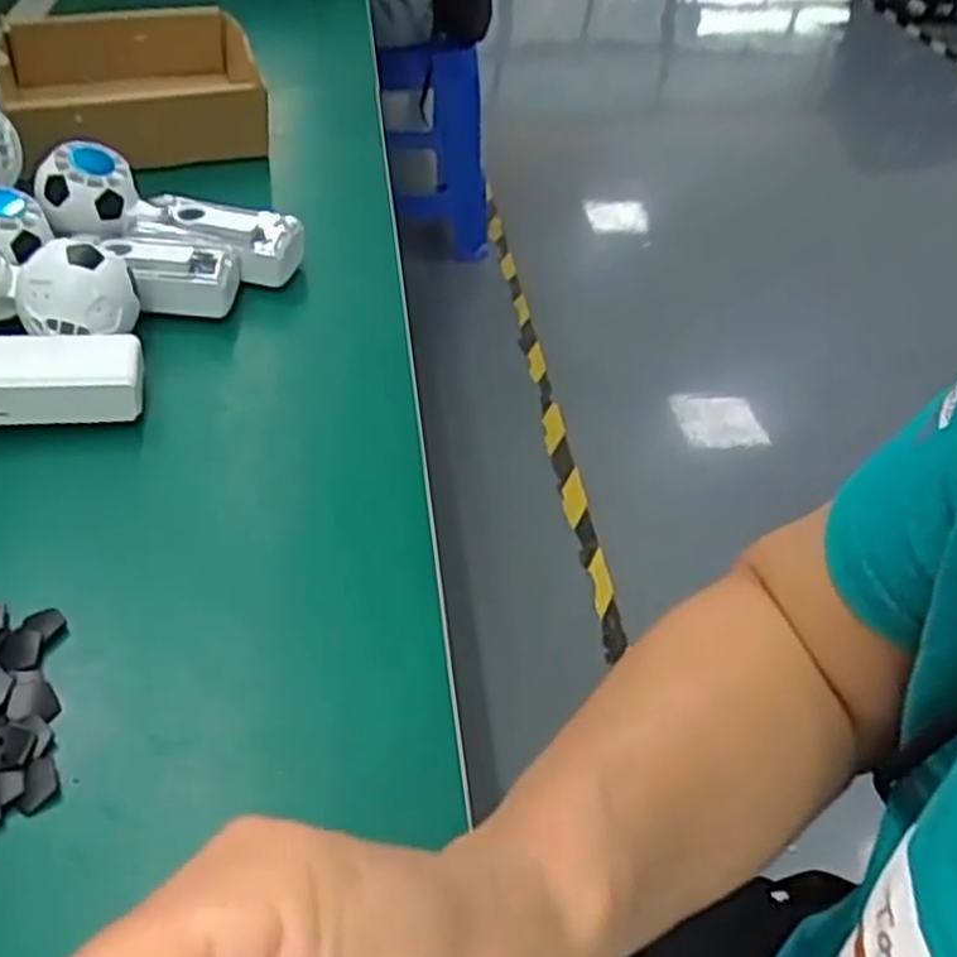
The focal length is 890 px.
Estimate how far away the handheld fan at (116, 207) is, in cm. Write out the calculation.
Opposite edges: (33, 177), (304, 246)
Real span ≈ 17.3 cm
Span in the image = √((304 − 33)² + (246 − 177)²) = 280 px
Distance = focal length × real span / span in the image = 890 × 17.3 / 280 = 55.0 cm
